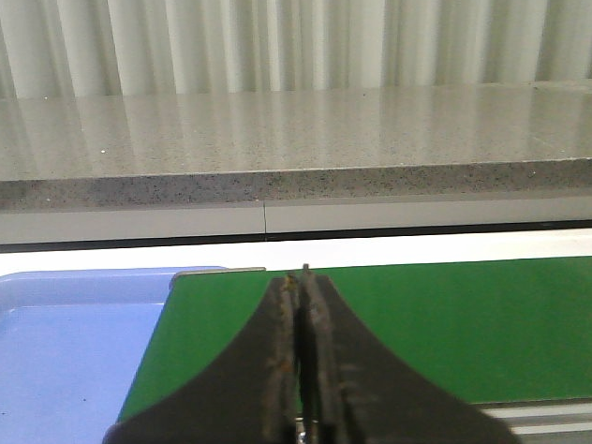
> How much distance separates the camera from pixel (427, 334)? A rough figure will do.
about 31 cm
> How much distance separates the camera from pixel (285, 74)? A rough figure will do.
about 104 cm
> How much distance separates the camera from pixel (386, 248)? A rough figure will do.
about 56 cm
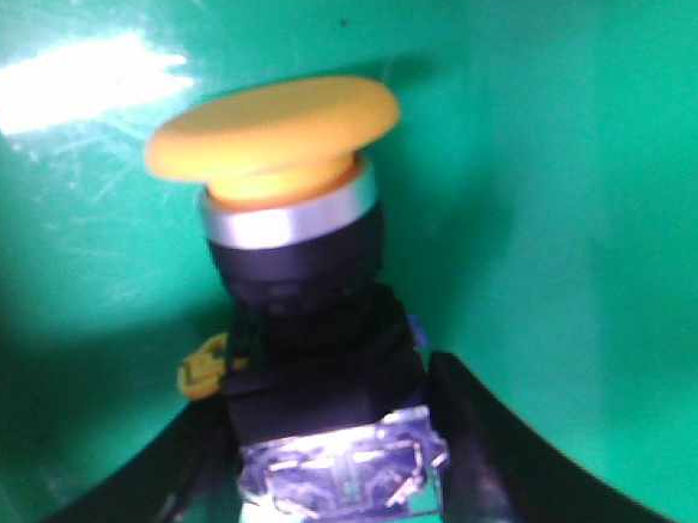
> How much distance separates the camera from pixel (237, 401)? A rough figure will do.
about 10 cm
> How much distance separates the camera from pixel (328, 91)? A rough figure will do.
about 9 cm
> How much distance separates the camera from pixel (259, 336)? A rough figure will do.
about 10 cm
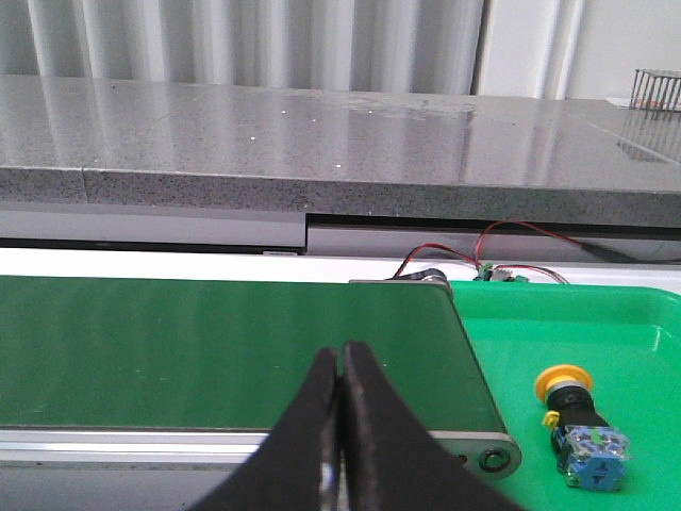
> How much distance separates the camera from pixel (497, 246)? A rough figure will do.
about 58 cm
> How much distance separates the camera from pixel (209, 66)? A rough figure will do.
about 104 cm
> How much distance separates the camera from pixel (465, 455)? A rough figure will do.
about 26 cm
